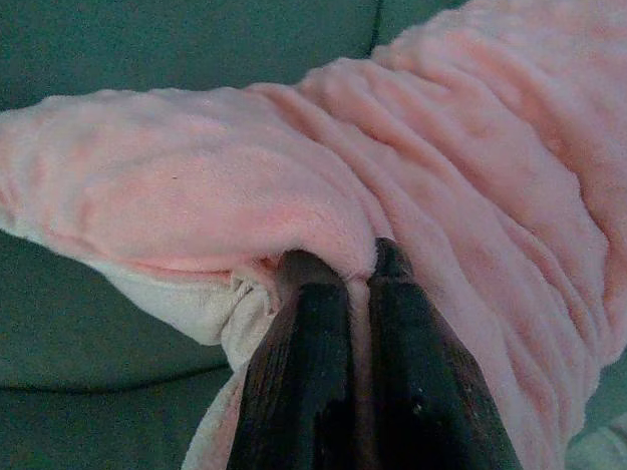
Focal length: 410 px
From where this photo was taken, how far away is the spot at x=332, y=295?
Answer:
7.4 centimetres from the camera.
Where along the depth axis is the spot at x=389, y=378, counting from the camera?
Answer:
6.3 centimetres, roughly.
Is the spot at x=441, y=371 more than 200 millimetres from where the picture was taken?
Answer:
no
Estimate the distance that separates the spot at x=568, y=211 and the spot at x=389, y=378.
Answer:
Roughly 10.3 centimetres.
